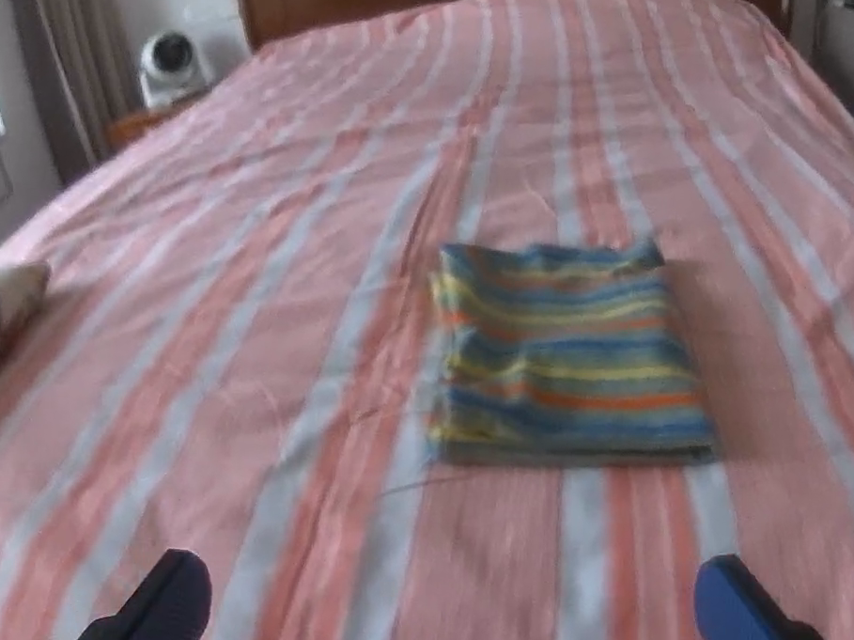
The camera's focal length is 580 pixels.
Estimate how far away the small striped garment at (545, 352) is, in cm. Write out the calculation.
True size ≈ 18.1 cm
Edges: (441, 355), (687, 349)
Size in pixels = √((687 − 441)² + (355 − 349)²) = 246 px
Distance from the camera = focal length × true size ÷ size in pixels = 580 × 18.1 ÷ 246 = 42.7 cm
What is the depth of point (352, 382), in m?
0.430
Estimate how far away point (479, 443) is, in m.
0.359
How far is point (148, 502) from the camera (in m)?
0.356
